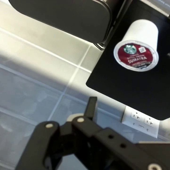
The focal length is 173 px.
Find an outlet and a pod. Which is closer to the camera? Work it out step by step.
Outlet: pixel (141, 121), depth ~ 53.1 cm
Pod: pixel (138, 44), depth ~ 18.3 cm
Comparison: 18.3 < 53.1
Closer to the camera: pod
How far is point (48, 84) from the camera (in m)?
0.480
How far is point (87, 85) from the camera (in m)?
0.372
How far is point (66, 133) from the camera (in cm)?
11.0
